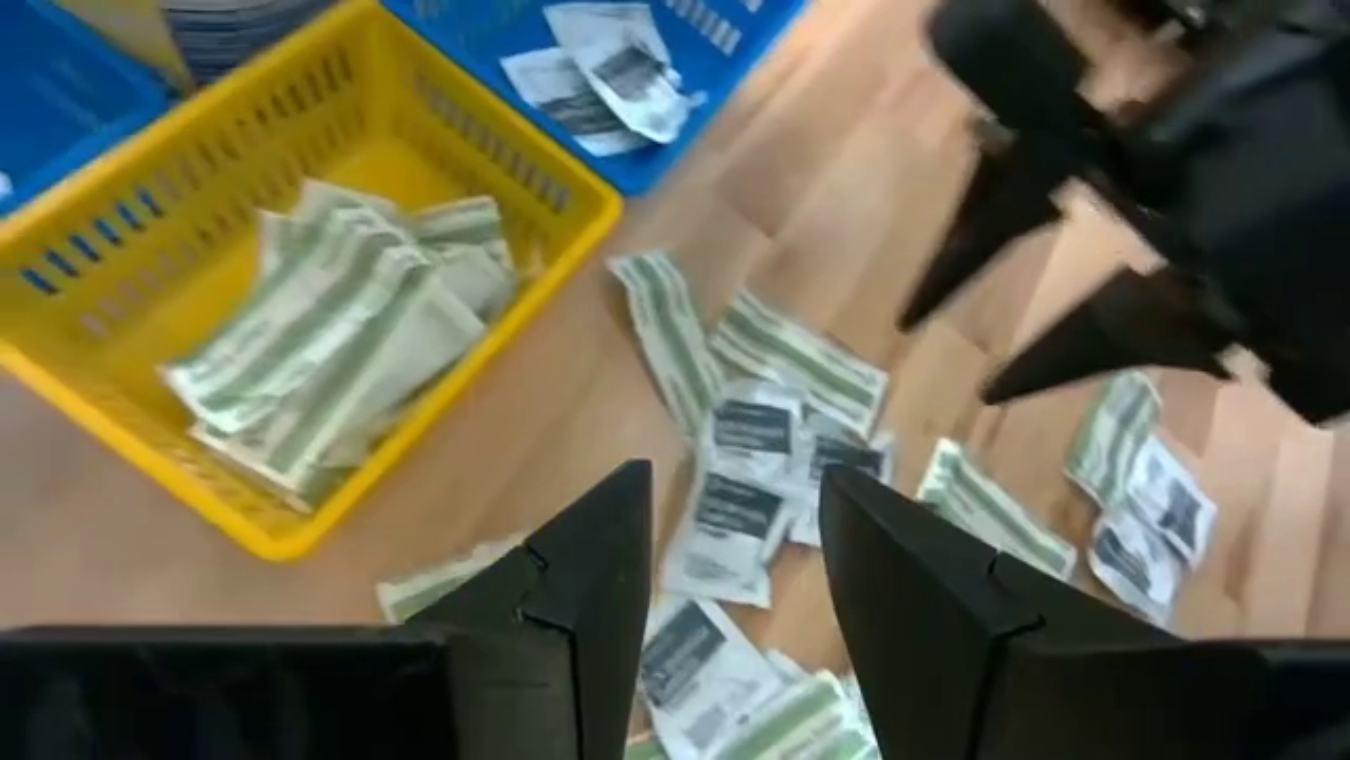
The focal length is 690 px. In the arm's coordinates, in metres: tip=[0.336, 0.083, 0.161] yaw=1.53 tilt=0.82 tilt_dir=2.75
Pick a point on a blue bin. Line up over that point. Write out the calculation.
Blue bin: at (703, 47)
Where the gripper would land: (562, 604)
Gap right in the image ≈ 0.047 m
Gap up in the image ≈ 0.260 m
Image right, in the arm's axes = (cos(yaw), sin(yaw)) = (cos(1.53), sin(1.53)) = (0.041, 0.999)
Image up, in the arm's axes = (-sin(yaw), cos(yaw)) = (-0.999, 0.041)
Move = gap right × image right + gap up × image up = 0.047 × (0.041, 0.999) + 0.260 × (-0.999, 0.041) = (-0.258, 0.058) m
New position = tip + move = (0.336, 0.083) + (-0.258, 0.058) = (0.078, 0.141) m
Length of the move = √((-0.258)² + 0.058²) = 0.264 m
Lined up to begin with (within 0.02 m)? 0.264 ≥ 0.02, so no
